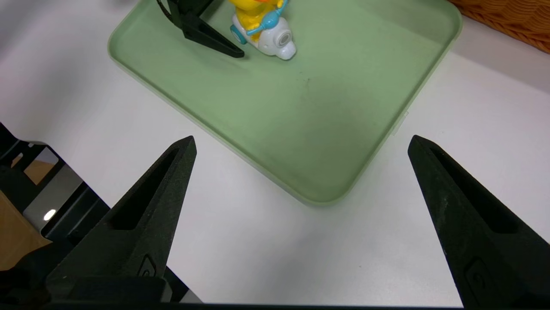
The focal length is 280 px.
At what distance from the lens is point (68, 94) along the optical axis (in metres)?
0.386

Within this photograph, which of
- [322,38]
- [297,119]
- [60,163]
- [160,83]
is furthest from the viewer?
[60,163]

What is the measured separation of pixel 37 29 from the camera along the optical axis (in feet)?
1.417

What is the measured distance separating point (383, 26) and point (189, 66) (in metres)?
0.243

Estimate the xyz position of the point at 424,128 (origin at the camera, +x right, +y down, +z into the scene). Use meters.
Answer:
(0.152, -0.029, 0.286)

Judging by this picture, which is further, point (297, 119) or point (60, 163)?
point (60, 163)

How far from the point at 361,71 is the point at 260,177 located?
0.163m

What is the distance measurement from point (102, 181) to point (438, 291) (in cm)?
38.0

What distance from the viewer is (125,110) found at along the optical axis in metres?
0.361

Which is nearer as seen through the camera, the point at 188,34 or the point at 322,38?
the point at 188,34

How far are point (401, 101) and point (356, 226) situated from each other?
0.140 metres

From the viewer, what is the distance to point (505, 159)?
0.265 metres

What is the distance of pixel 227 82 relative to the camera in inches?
13.44

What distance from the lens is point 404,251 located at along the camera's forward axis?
0.852 feet

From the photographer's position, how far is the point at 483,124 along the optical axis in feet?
0.907

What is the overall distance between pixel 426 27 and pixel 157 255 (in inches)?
13.97

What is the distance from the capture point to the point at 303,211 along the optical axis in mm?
286

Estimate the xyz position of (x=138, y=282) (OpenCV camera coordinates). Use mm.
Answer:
(-28, 25, 55)

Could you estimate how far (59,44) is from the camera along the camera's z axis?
1.361 ft

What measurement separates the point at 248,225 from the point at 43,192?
1.330 feet

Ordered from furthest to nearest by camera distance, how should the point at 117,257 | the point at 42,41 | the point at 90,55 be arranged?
the point at 42,41 → the point at 90,55 → the point at 117,257

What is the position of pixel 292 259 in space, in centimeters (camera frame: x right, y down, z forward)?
(1.5, 10.2, 27.6)

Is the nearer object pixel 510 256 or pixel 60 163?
pixel 510 256
